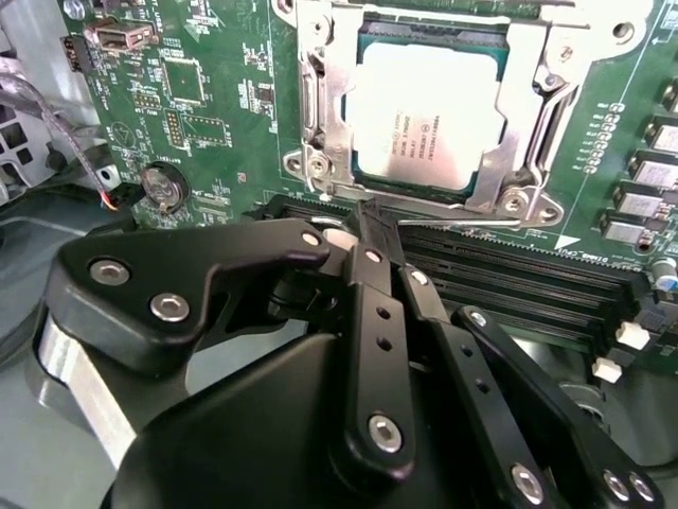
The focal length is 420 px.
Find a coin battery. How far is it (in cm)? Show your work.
Pixel: (163, 187)
Endpoints: (146, 167), (183, 204)
Apparent size = sqrt((183 - 146)^2 + (204 - 167)^2) = 52 px
True size ≈ 2.2 cm
Distance = focal length * true size / apparent size = 420 * 2.2 / 52 = 17.8 cm
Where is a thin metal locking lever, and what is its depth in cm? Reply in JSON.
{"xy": [466, 221], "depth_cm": 15.0}
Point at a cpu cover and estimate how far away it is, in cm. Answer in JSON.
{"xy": [317, 116], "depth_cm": 14.3}
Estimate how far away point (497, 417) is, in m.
0.079
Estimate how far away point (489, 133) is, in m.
0.126
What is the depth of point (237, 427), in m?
0.062
